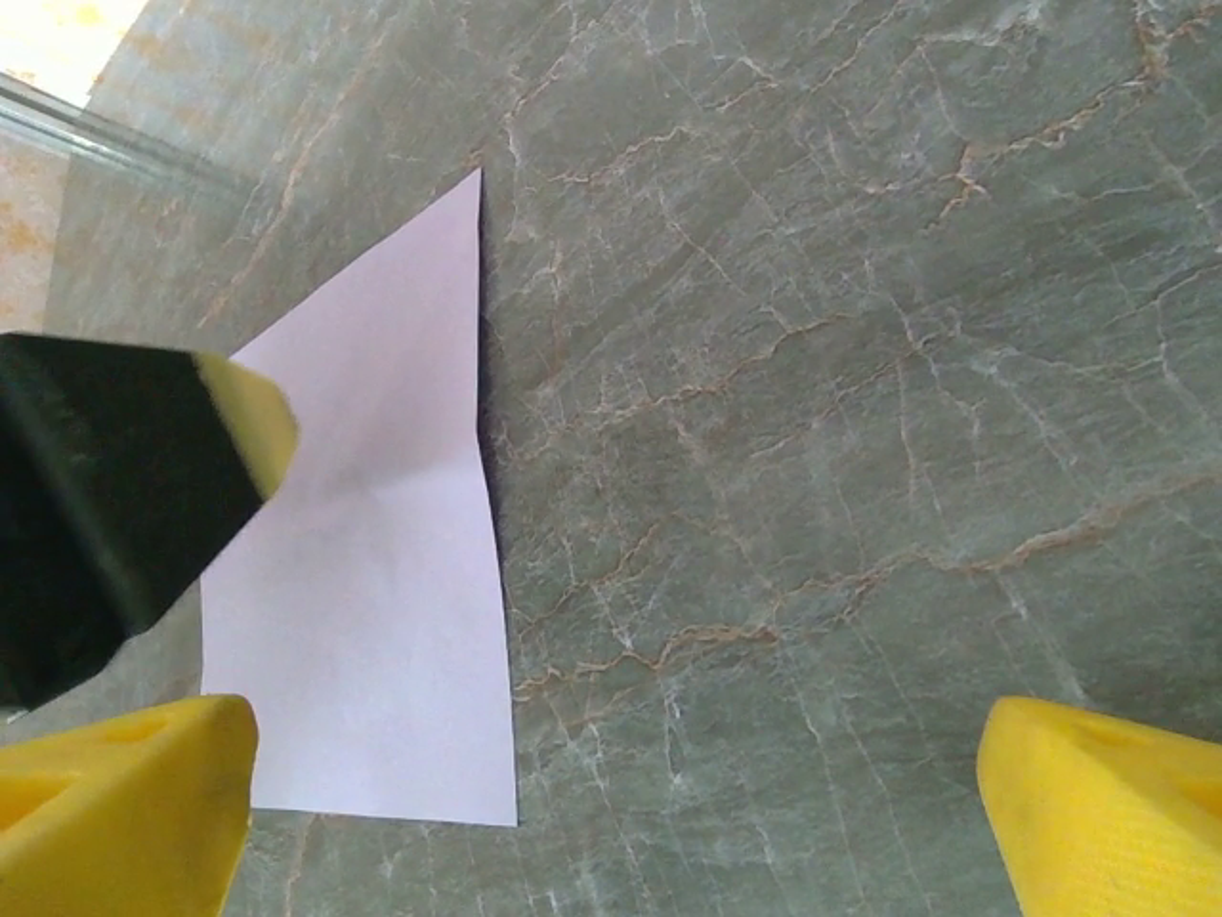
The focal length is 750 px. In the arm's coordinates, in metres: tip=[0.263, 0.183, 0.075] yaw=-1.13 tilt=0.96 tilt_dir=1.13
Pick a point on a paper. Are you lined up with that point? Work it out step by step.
Paper: at (354, 612)
Going straight down, the gripper lands at: (841, 699)
Offset right in the picture ≈ -0.169 m
Offset up in the picture ≈ 0.019 m
Picture right, in the arm's axes = (cos(yaw), sin(yaw)) = (cos(-1.13), sin(-1.13)) = (0.427, -0.904)
Picture up, in the arm's axes = (-sin(yaw), cos(yaw)) = (0.904, 0.427)
Move = offset right · picture right + offset up · picture up = -0.169 · (0.427, -0.904) + 0.019 · (0.904, 0.427) = (-0.055, 0.161) m
Goal = tip + move = (0.263, 0.183) + (-0.055, 0.161) = (0.208, 0.344) m
Distance to move = √((-0.055)² + 0.161²) = 0.170 m
Lined up (within 0.02 m)? 0.170 ≥ 0.02, so no
